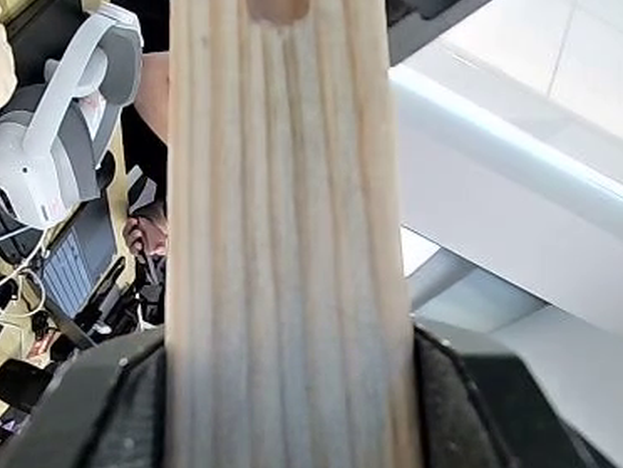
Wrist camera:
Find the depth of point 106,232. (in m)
1.174 metres

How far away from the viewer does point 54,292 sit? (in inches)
40.9 inches

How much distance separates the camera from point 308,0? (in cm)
10.7 centimetres

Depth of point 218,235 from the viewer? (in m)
0.089 metres

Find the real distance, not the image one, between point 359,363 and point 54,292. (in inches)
43.6 inches

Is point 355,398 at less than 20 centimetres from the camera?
yes

